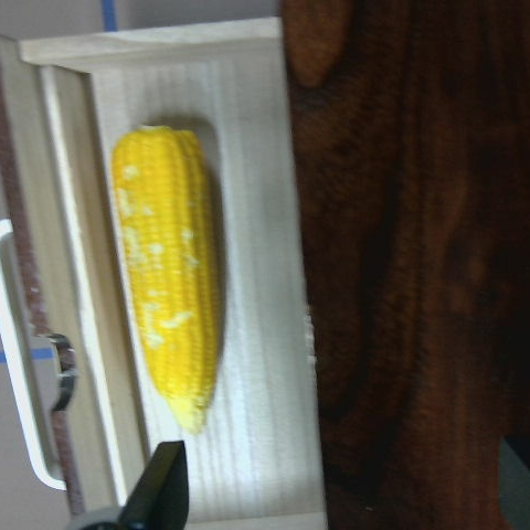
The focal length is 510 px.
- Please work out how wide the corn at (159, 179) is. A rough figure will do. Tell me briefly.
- roughly 0.05 m
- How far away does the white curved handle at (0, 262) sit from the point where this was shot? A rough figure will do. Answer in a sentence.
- Its depth is about 0.28 m.
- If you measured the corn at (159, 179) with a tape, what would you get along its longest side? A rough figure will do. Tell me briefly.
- Maybe 0.18 m.
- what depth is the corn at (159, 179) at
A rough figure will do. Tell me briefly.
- 0.25 m.
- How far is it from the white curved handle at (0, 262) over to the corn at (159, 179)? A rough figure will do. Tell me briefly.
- Roughly 0.10 m in a straight line.
